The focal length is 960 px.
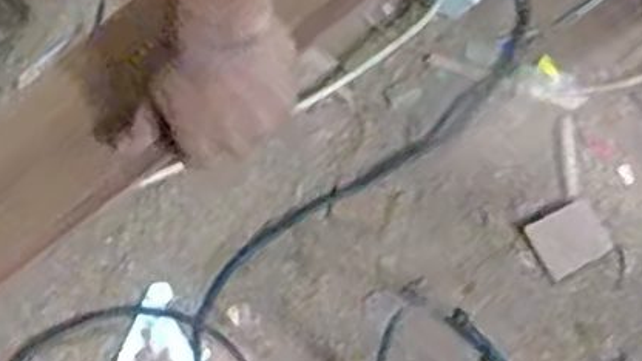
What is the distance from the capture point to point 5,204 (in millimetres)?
897

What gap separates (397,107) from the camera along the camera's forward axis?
3.086 ft

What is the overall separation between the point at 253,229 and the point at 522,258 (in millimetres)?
250

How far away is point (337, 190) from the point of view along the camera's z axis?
36.21 inches

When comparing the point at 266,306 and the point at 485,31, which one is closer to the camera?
the point at 266,306

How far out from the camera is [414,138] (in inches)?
36.71

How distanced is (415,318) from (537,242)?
140 mm

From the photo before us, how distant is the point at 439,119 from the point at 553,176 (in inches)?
4.72

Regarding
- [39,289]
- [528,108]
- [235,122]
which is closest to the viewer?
[235,122]

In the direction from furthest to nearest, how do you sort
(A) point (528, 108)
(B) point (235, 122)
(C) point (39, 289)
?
(A) point (528, 108)
(C) point (39, 289)
(B) point (235, 122)

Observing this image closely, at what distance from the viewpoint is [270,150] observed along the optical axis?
934 mm

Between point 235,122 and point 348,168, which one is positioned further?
point 348,168

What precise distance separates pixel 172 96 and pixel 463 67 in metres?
0.470

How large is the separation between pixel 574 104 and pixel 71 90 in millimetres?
499

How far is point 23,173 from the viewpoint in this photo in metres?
0.911

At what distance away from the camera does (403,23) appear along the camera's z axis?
994 millimetres

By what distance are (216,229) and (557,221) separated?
12.59 inches

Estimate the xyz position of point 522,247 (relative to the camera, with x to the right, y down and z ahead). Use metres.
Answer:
(0.185, 0.062, 0.910)

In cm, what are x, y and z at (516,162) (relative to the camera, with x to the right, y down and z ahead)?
(18.5, -1.7, 93.5)

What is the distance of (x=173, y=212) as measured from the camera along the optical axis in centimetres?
90.9

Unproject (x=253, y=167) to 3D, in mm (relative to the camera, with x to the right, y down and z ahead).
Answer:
(-65, -13, 930)

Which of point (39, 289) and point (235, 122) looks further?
point (39, 289)

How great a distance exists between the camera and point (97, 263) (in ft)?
2.900
